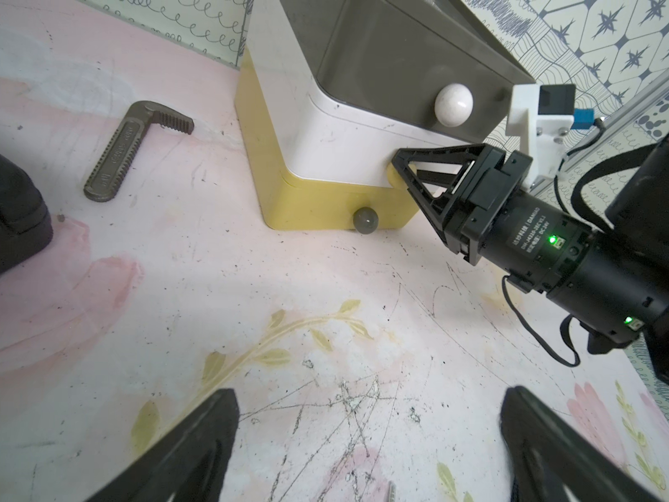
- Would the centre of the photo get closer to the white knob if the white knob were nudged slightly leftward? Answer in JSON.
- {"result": "yes"}
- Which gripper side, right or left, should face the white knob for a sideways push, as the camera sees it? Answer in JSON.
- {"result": "right"}
